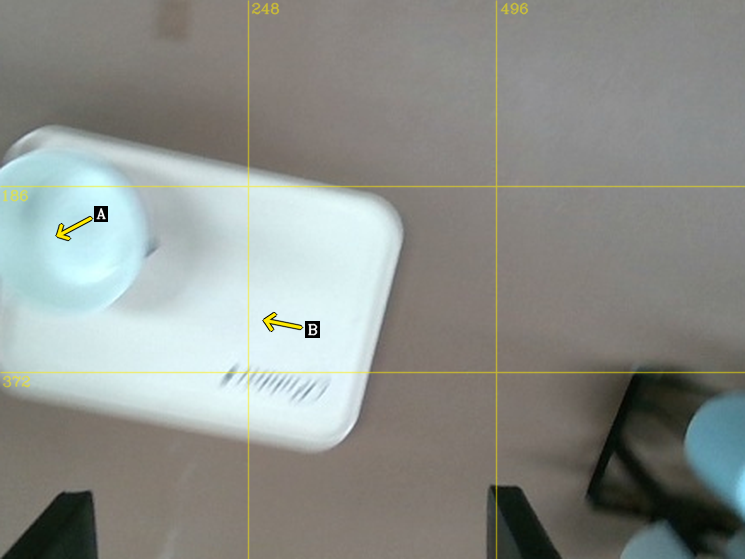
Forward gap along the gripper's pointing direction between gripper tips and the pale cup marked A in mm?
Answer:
Roughly 347 mm.
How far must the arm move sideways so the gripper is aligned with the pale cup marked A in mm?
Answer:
Something like 204 mm to the left.
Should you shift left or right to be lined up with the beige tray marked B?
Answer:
left
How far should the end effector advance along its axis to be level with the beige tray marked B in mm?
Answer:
Something like 379 mm.
